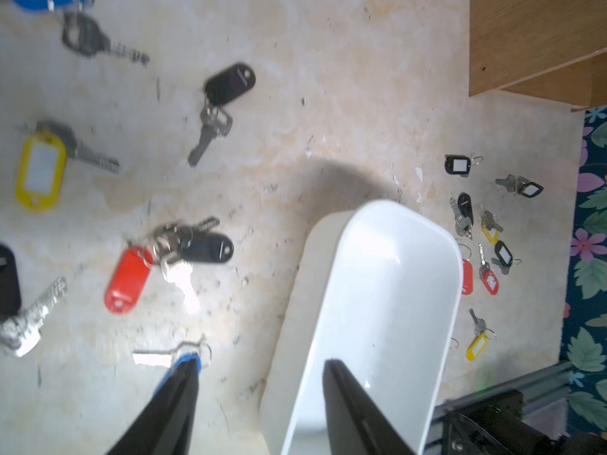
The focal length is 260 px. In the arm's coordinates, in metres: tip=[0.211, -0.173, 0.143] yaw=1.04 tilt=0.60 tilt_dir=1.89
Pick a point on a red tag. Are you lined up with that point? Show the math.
Red tag: at (131, 273)
Spot straight below the gripper: (204, 287)
Offset right in the picture: about -0.054 m
Offset up in the picture: about 0.016 m
Picture right, in the arm's axes = (cos(yaw), sin(yaw)) = (cos(1.04), sin(1.04)) = (0.506, 0.862)
Picture up, in the arm's axes = (-sin(yaw), cos(yaw)) = (-0.862, 0.506)
Move = offset right * picture right + offset up * picture up = -0.054 * (0.506, 0.862) + 0.016 * (-0.862, 0.506) = (-0.041, -0.038) m
New position = tip + move = (0.211, -0.173) + (-0.041, -0.038) = (0.170, -0.211) m
Distance to move = sqrt((-0.041)^2 + (-0.038)^2) = 0.056 m
Lined up (within 0.02 m)? 0.056 >= 0.02, so no
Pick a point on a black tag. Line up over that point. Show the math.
Black tag: at (232, 82)
Spot straight below the gripper: (204, 287)
Offset right in the picture: about 0.024 m
Offset up in the picture: about 0.161 m
Picture right, in the arm's axes = (cos(yaw), sin(yaw)) = (cos(1.04), sin(1.04)) = (0.506, 0.862)
Picture up, in the arm's axes = (-sin(yaw), cos(yaw)) = (-0.862, 0.506)
Move = offset right * picture right + offset up * picture up = 0.024 * (0.506, 0.862) + 0.161 * (-0.862, 0.506) = (-0.127, 0.102) m
New position = tip + move = (0.211, -0.173) + (-0.127, 0.102) = (0.084, -0.071) m
Distance to move = sqrt((-0.127)^2 + 0.102^2) = 0.163 m
Lined up already (within 0.02 m)? 0.163 >= 0.02, so no
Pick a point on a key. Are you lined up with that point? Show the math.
Key: at (80, 152)
Spot straight below the gripper: (204, 287)
Offset right in the picture: about -0.084 m
Offset up in the picture: about 0.098 m
Picture right, in the arm's axes = (cos(yaw), sin(yaw)) = (cos(1.04), sin(1.04)) = (0.506, 0.862)
Picture up, in the arm's axes = (-sin(yaw), cos(yaw)) = (-0.862, 0.506)
Move = offset right * picture right + offset up * picture up = -0.084 * (0.506, 0.862) + 0.098 * (-0.862, 0.506) = (-0.127, -0.023) m
New position = tip + move = (0.211, -0.173) + (-0.127, -0.023) = (0.084, -0.196) m
Distance to move = sqrt((-0.127)^2 + (-0.023)^2) = 0.129 m
Lined up (within 0.02 m)? 0.129 >= 0.02, so no
